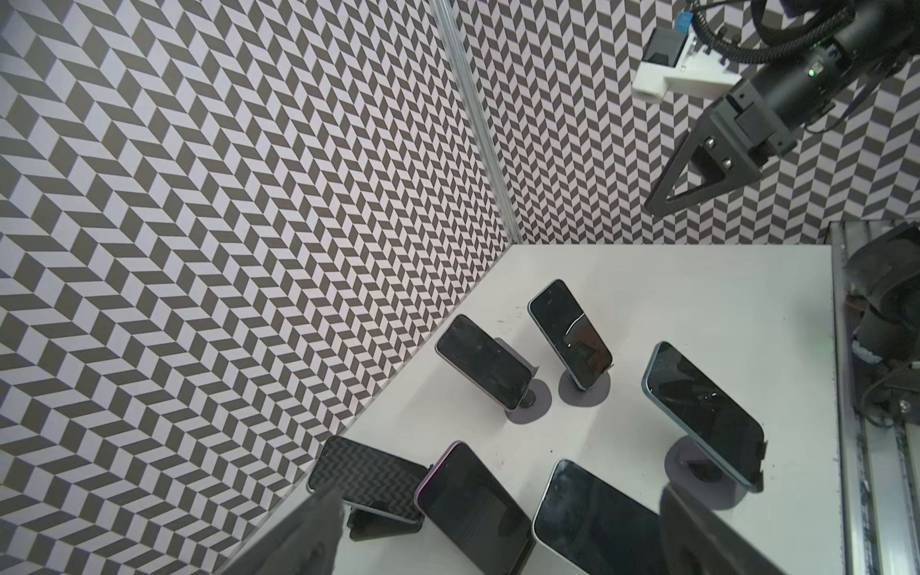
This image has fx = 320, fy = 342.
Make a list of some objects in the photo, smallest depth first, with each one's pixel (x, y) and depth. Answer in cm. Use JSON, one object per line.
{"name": "black smartphone", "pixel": [593, 526], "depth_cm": 28.0}
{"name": "black smartphone", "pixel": [459, 495], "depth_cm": 33.2}
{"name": "black smartphone", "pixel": [729, 435], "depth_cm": 33.5}
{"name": "gray phone stand", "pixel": [686, 466], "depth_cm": 39.5}
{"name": "black smartphone", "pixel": [370, 479], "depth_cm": 41.8}
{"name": "black smartphone", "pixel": [556, 312], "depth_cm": 46.5}
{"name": "black smartphone", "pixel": [363, 525], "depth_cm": 47.3}
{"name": "black smartphone", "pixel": [472, 351], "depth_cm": 47.7}
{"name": "gray phone stand", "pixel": [569, 392], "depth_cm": 53.3}
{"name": "gray phone stand", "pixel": [536, 402], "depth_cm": 54.1}

